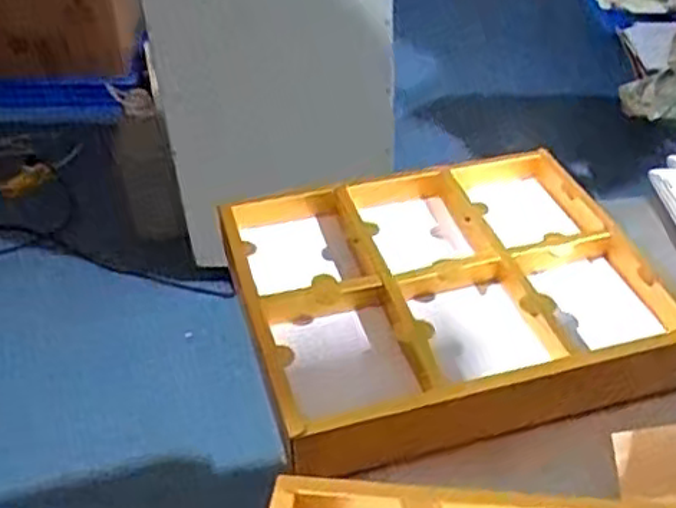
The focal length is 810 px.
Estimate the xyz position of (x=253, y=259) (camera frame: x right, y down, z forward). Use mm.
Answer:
(-101, 7, 981)

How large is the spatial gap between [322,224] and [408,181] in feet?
0.41

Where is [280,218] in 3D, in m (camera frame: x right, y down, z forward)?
(-0.069, -0.042, 0.993)

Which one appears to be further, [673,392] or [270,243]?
[270,243]

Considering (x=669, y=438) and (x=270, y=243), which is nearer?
(x=669, y=438)

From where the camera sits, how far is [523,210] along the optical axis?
100.7 cm

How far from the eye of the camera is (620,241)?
3.061 feet

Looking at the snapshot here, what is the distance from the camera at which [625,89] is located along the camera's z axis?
2323 millimetres

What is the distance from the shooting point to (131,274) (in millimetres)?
2029

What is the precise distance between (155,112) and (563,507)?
1.80 metres

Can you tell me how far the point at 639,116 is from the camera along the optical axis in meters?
2.28

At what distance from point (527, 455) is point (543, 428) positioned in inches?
1.61

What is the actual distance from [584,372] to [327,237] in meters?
0.36

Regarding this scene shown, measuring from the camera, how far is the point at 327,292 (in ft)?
2.85

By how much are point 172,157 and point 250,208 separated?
3.674 feet

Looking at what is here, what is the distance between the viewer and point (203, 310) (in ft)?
6.29

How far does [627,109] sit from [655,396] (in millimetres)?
1647

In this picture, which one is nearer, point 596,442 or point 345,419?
point 345,419

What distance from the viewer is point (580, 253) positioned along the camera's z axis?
0.93 meters

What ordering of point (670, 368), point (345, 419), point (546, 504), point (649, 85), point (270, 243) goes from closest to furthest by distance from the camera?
point (546, 504) → point (345, 419) → point (670, 368) → point (270, 243) → point (649, 85)

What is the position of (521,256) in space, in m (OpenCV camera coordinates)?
(0.213, 0.003, 0.923)

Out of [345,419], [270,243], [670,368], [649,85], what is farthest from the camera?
[649,85]

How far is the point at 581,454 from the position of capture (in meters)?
0.87
